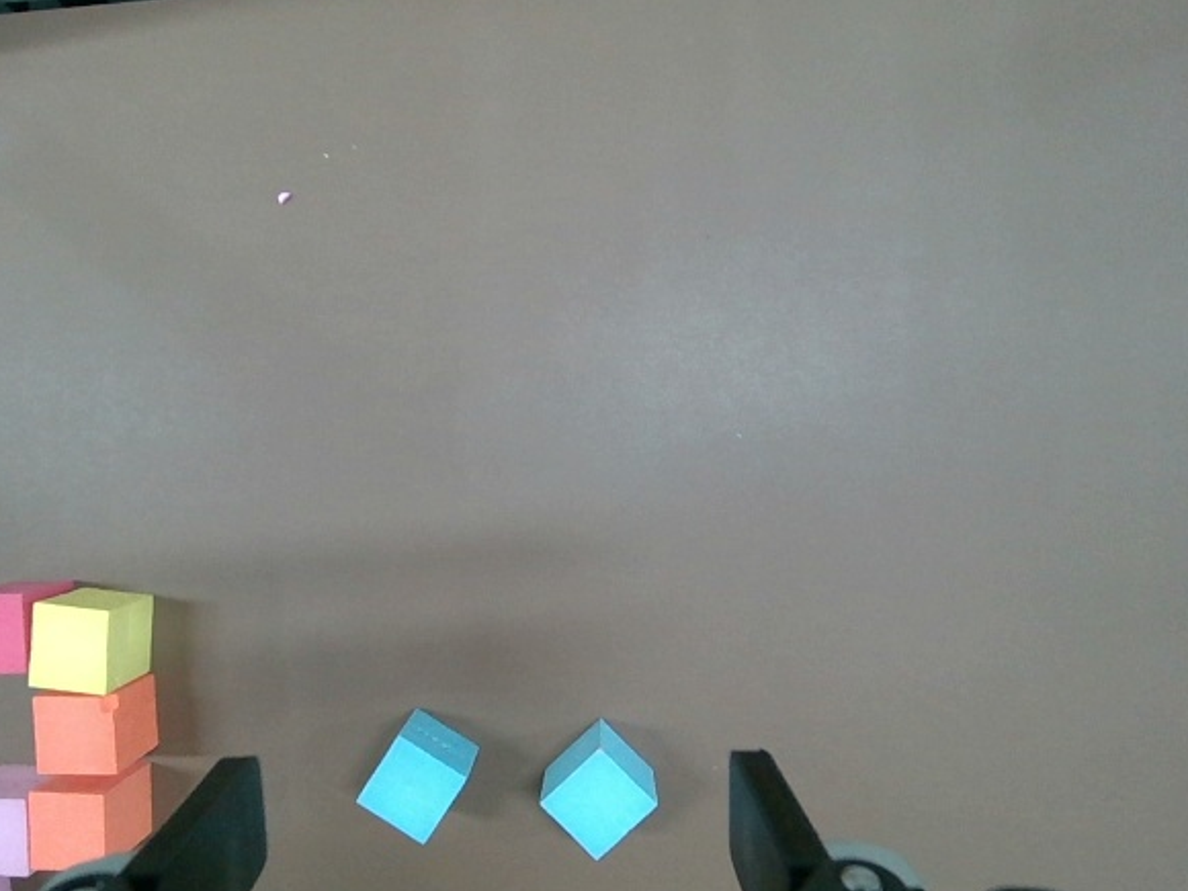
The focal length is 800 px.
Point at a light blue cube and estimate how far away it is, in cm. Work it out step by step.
Location: (427, 767)
Edge pixels: (389, 824), (450, 729)
Apparent size = √((450 − 389)² + (824 − 729)²) = 113 px
True size ≈ 7.9 cm
Depth = focal length × true size ÷ apparent size = 800 × 7.9 ÷ 113 = 55.9 cm
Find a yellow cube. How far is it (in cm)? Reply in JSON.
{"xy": [89, 629], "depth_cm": 57.2}
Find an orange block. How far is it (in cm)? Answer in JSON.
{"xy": [80, 818], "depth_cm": 57.6}
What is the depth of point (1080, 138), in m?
0.57
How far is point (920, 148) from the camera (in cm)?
57.9
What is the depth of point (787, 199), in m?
0.59
